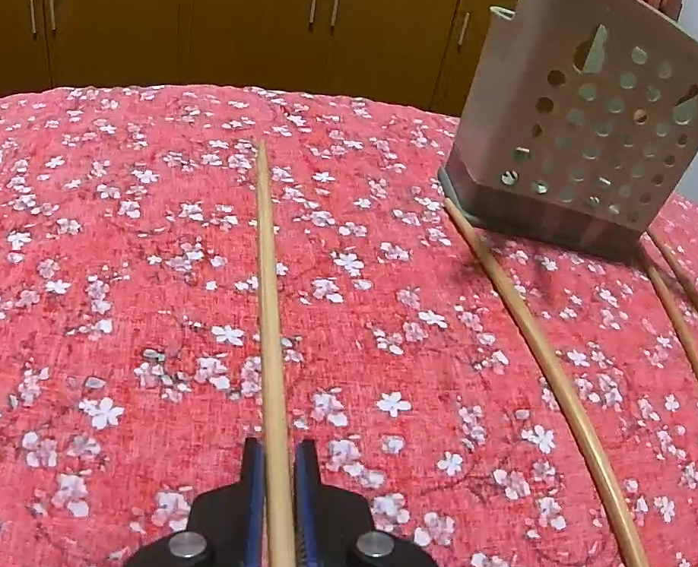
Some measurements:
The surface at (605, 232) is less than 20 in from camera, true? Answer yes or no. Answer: Yes
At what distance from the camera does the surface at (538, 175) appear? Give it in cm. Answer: The camera is 21.3 cm from the surface at (538, 175).
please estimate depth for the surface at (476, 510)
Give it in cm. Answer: The depth is 12.3 cm.
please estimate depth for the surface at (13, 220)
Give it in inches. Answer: Around 6.6 in.
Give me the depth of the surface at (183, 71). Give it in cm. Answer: It's roughly 112.9 cm from the lens.
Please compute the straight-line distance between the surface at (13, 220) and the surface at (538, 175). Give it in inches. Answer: Around 9.7 in, point to point.
